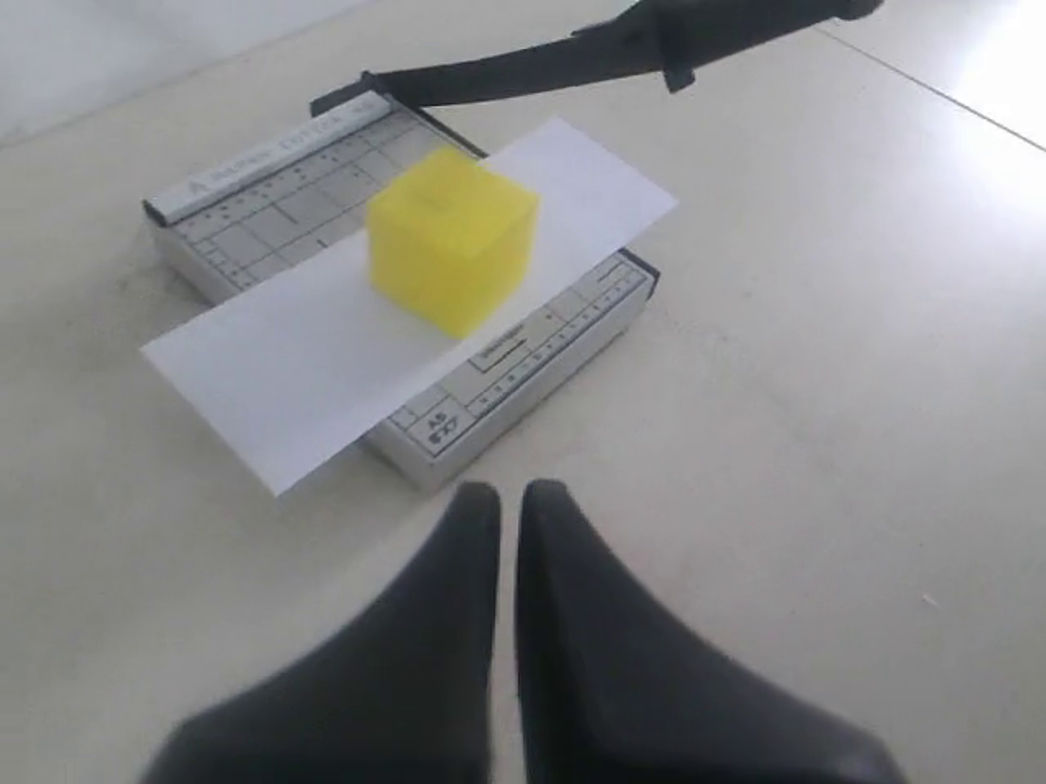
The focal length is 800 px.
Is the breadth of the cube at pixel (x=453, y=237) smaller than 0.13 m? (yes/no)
yes

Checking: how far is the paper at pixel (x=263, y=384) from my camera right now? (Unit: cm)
38.6 cm

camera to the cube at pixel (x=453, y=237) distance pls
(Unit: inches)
14.8 in

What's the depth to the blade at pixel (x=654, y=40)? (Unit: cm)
38.7 cm

